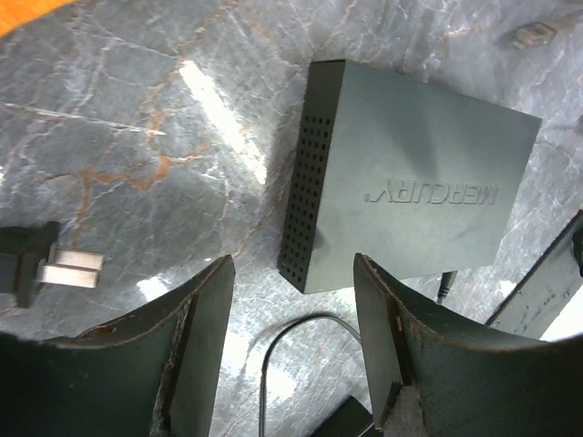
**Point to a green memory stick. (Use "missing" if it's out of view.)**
missing

**what depth is the small grey connector at pixel (x=533, y=35) at
Roughly is fine. Don't use digits. (Use "missing" if it's out of view.)**
Twenty-three centimetres.

